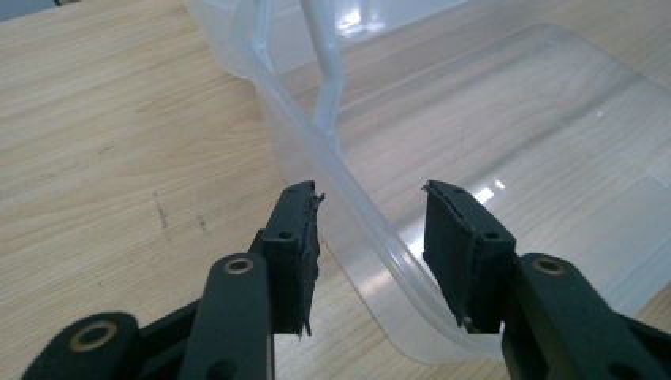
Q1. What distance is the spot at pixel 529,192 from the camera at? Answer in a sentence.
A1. The camera sees the spot at pixel 529,192 at a depth of 228 millimeters.

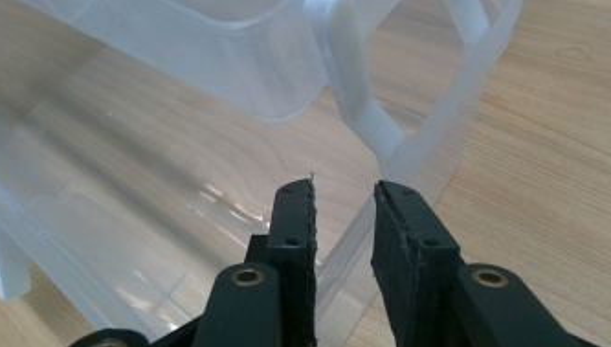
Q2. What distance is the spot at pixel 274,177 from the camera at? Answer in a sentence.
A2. The camera sees the spot at pixel 274,177 at a depth of 246 millimeters.

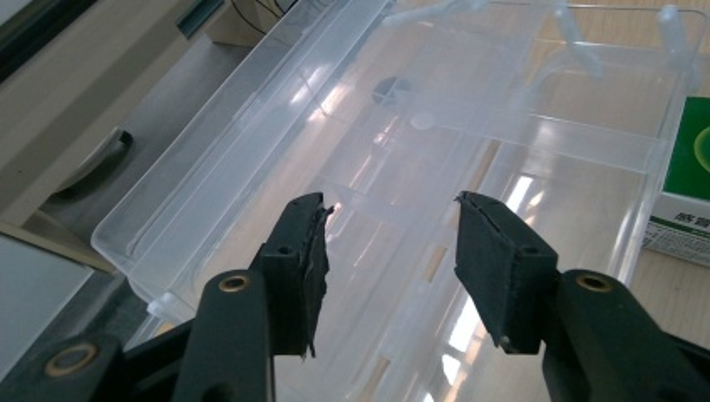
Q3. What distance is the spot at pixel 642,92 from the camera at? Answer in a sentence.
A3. The camera sees the spot at pixel 642,92 at a depth of 353 millimeters.

